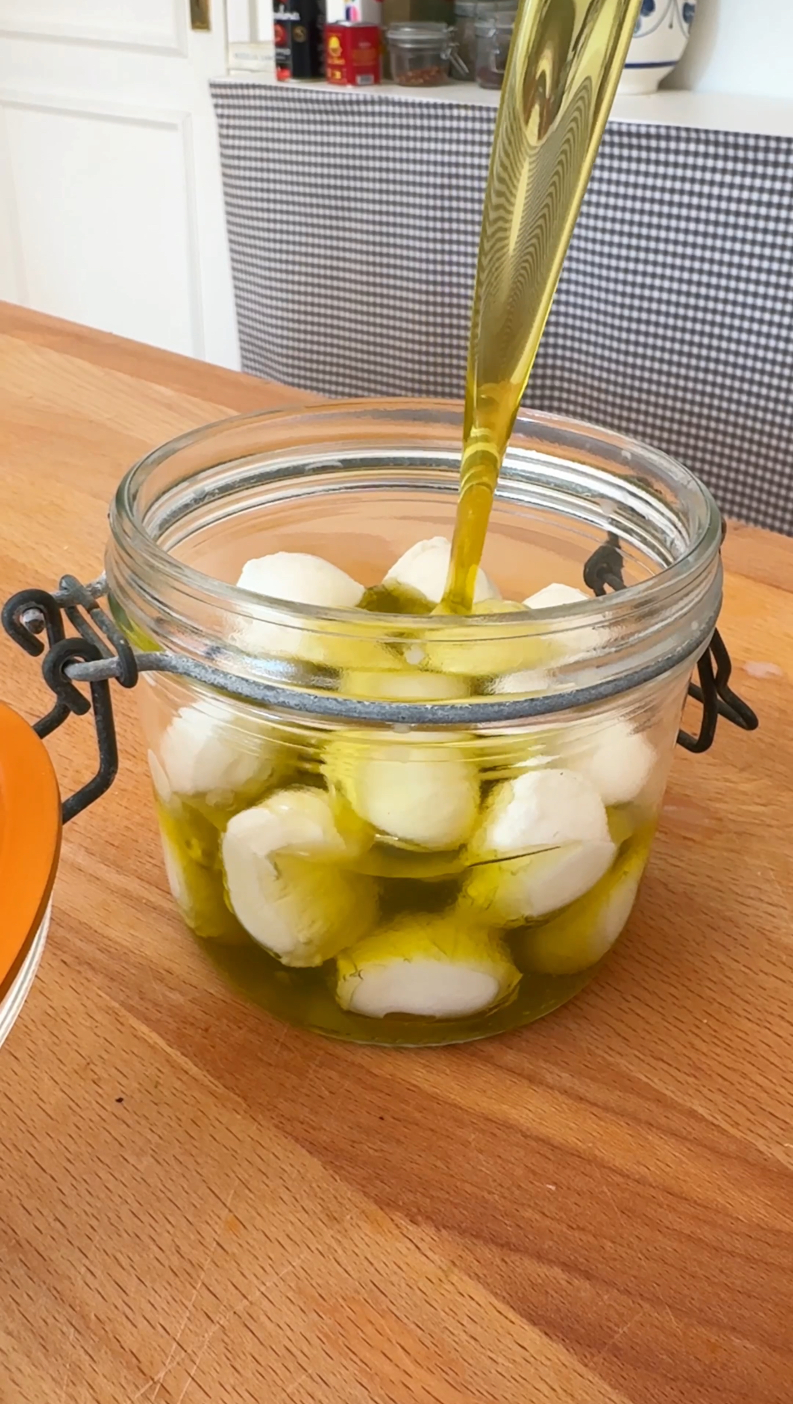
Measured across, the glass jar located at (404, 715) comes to 109 mm.
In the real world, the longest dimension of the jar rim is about 104 mm.
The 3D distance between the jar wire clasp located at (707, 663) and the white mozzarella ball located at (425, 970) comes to 82 mm.
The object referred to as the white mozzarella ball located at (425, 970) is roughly 30 mm long.
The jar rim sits 299 mm from the camera.
